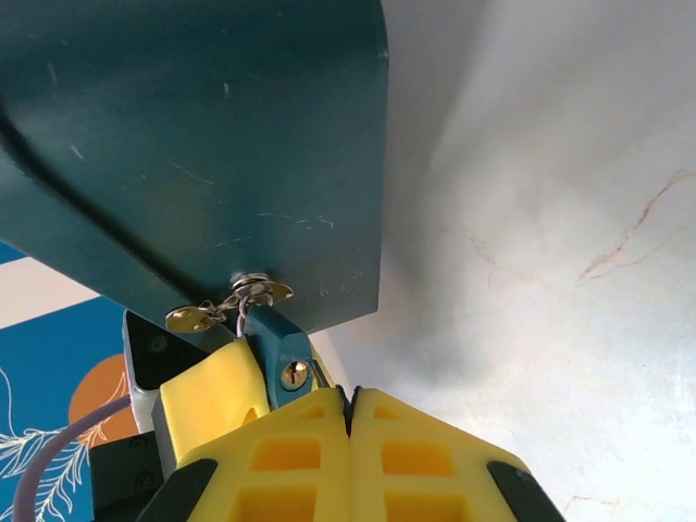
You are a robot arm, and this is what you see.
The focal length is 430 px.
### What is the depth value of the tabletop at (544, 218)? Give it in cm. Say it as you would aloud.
twelve centimetres

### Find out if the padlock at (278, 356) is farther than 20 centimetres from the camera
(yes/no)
no

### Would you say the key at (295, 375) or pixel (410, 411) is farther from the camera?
the key at (295, 375)

